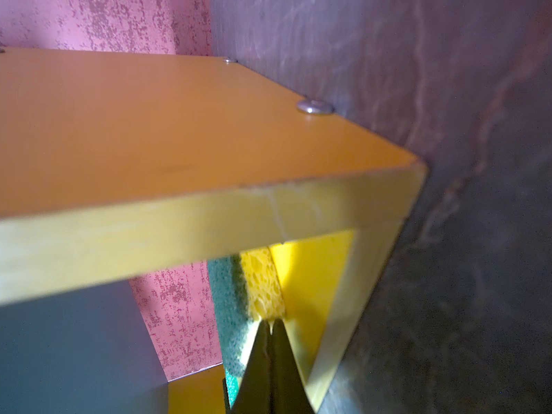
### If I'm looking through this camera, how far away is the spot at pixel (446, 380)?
5 centimetres.

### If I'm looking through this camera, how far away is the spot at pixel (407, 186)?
4 centimetres.

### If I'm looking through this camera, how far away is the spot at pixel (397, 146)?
5 centimetres.

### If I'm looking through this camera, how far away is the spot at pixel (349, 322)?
7 centimetres.

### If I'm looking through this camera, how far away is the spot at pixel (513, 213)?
3 centimetres.

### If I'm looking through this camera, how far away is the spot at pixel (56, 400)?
14 centimetres.

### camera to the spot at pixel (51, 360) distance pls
14 centimetres.

